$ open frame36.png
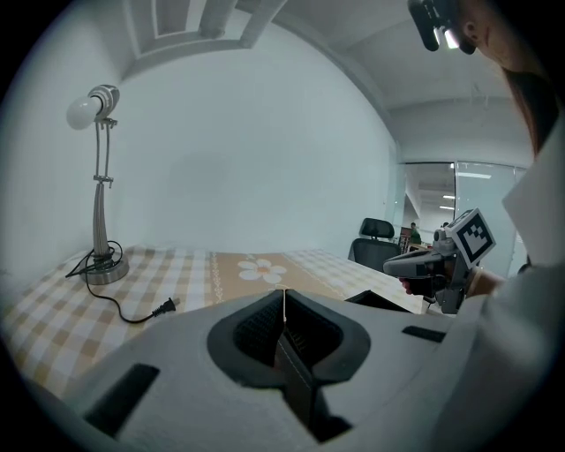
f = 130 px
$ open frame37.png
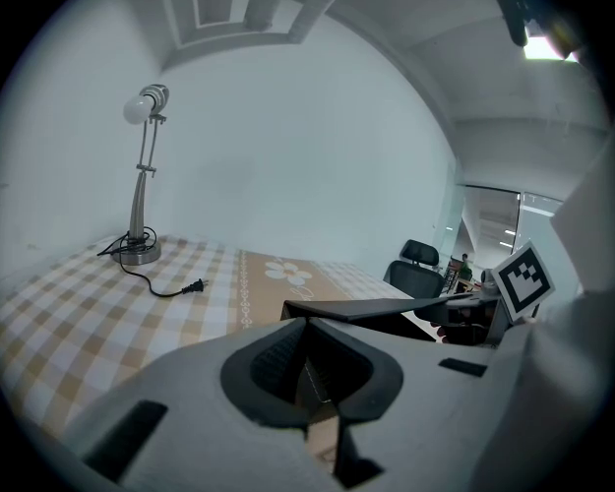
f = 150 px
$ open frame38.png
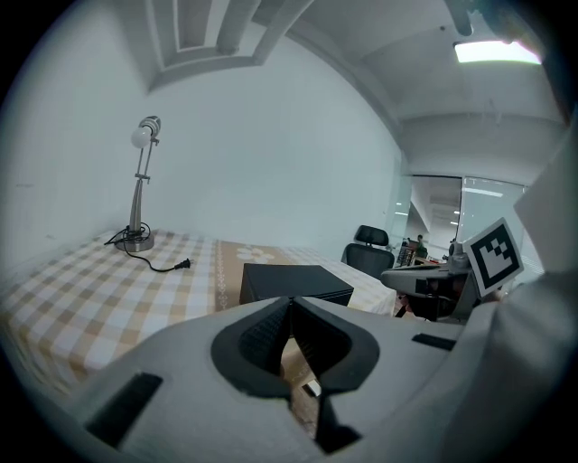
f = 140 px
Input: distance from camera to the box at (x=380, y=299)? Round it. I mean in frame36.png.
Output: 18cm
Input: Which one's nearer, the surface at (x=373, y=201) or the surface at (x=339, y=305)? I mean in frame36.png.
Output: the surface at (x=339, y=305)
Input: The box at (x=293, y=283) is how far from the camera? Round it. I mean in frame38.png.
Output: 24cm
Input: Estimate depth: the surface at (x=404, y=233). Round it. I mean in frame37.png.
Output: 108cm
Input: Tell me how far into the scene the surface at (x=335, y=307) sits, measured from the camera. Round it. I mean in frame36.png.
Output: 7cm
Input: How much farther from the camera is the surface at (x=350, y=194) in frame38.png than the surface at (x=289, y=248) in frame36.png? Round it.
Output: 40cm
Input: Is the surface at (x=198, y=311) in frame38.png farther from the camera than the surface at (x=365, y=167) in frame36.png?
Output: no
